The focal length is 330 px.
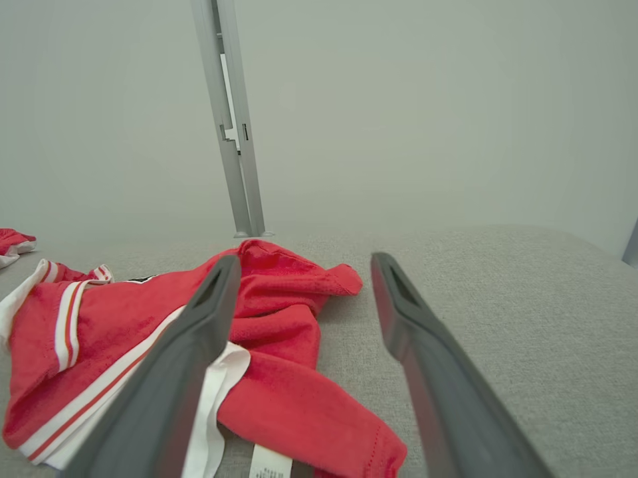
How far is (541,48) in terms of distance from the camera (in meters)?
0.658

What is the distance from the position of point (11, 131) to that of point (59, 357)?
2.615 ft

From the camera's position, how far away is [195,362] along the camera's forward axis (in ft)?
0.237

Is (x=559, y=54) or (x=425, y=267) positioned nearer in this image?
(x=425, y=267)

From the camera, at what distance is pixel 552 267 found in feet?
1.259

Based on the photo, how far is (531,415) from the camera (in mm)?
223

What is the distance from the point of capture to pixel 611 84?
0.690 m

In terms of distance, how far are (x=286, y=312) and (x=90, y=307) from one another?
167 millimetres

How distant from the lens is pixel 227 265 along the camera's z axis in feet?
0.328

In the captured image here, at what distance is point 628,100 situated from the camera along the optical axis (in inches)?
27.75

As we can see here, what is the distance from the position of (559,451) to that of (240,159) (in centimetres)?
70.6

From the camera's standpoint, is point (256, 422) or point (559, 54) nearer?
point (256, 422)

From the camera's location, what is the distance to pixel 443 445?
0.061 m

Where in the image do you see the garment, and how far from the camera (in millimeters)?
(135, 331), 250 millimeters

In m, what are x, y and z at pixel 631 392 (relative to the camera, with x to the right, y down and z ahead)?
(0.220, 0.108, 0.237)

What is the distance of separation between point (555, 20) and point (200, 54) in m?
0.699

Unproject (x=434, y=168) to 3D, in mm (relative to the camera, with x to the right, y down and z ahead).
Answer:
(257, -159, 753)
